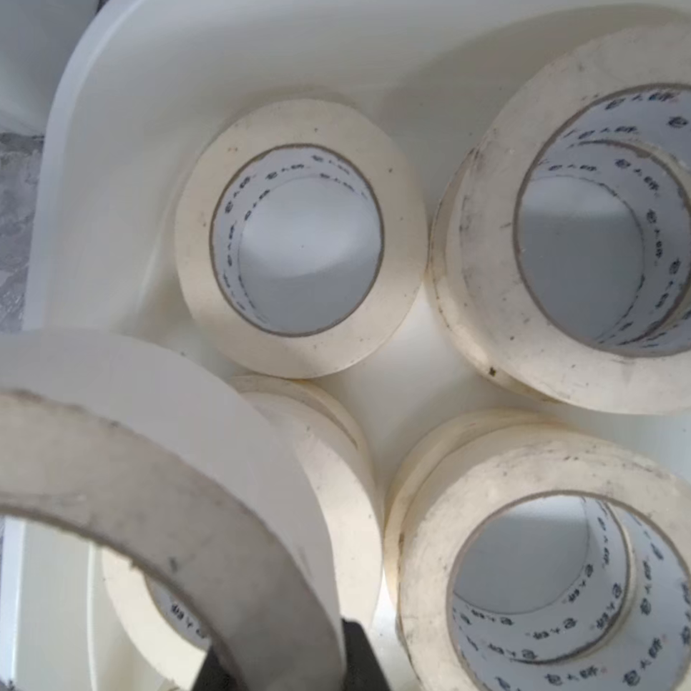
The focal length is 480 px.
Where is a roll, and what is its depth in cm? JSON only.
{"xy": [298, 237], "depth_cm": 25.8}
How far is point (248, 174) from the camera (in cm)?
23.4
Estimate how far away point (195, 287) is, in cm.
23.4
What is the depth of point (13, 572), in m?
0.20
